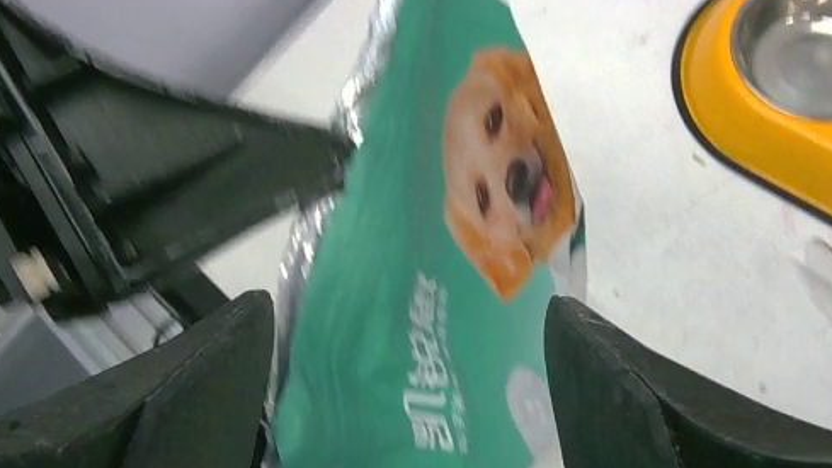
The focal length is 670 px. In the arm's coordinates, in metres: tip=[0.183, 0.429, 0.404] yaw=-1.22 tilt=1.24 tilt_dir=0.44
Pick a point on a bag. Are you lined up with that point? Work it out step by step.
Bag: pixel (378, 385)
Going straight down, the gripper lands at: (544, 427)
Offset right in the picture ≈ -0.026 m
Offset up in the picture ≈ -0.010 m, after correcting for the viewing angle (in raw pixels, the point is above the landing spot)
Picture right, in the arm's axes = (cos(yaw), sin(yaw)) = (cos(-1.22), sin(-1.22)) = (0.344, -0.939)
Picture up, in the arm's axes = (-sin(yaw), cos(yaw)) = (0.939, 0.344)
Move = offset right · picture right + offset up · picture up = -0.026 · (0.344, -0.939) + (-0.010) · (0.939, 0.344) = (-0.018, 0.021) m
New position = tip + move = (0.183, 0.429) + (-0.018, 0.021) = (0.165, 0.450) m
Length of the move = √((-0.018)² + 0.021²) = 0.028 m
Lined up (within 0.02 m)? 0.028 ≥ 0.02, so no
